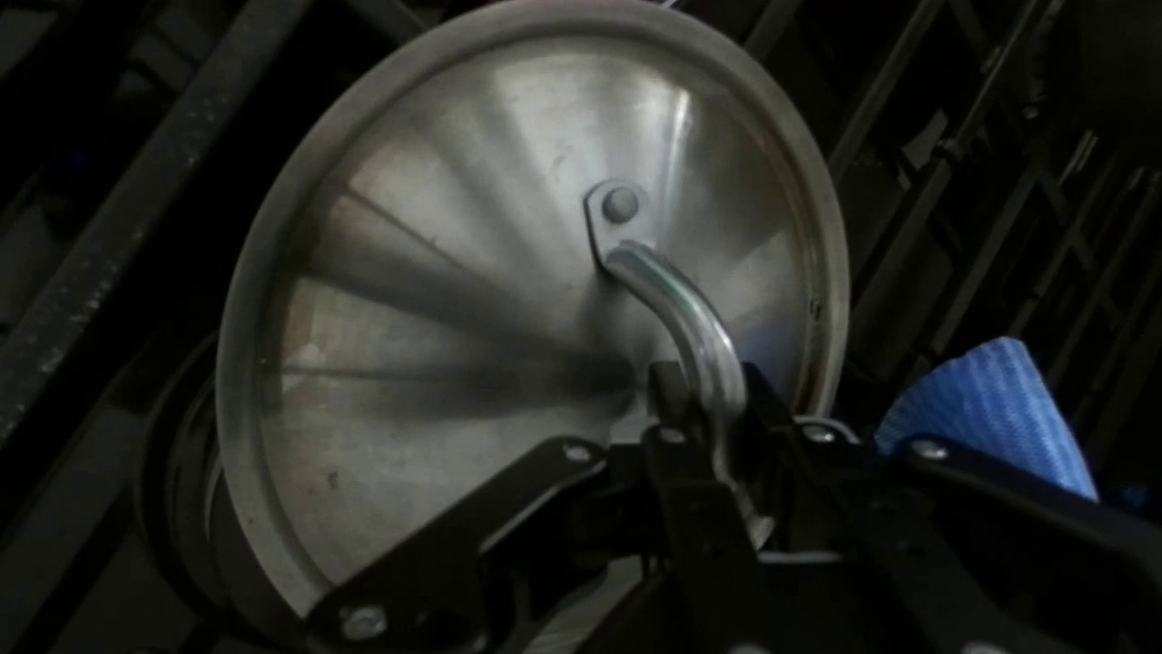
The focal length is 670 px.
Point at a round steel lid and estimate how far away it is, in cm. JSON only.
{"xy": [438, 341], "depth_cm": 15.8}
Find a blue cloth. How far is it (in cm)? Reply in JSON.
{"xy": [978, 402], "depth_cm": 24.2}
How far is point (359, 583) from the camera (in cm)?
8.9
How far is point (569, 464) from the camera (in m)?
0.12
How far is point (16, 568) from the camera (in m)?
0.16
